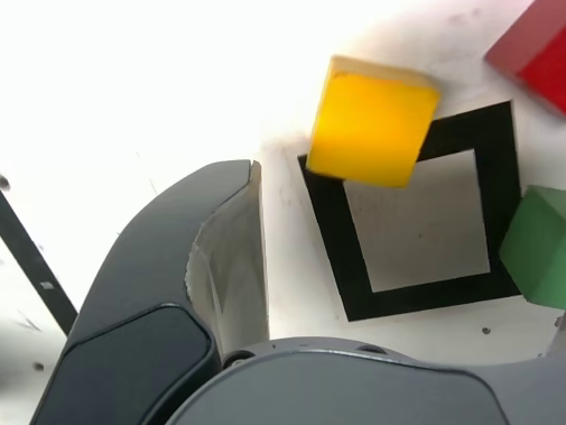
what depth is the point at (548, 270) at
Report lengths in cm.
Estimated at 19.0 cm.
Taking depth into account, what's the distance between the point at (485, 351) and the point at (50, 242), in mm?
Close to 265 mm.
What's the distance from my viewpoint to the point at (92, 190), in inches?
I'd say 9.3 in.
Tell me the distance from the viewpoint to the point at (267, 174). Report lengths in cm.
22.2 cm, roughly.
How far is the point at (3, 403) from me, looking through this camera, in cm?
33.5 cm from the camera.
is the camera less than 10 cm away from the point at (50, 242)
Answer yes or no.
no
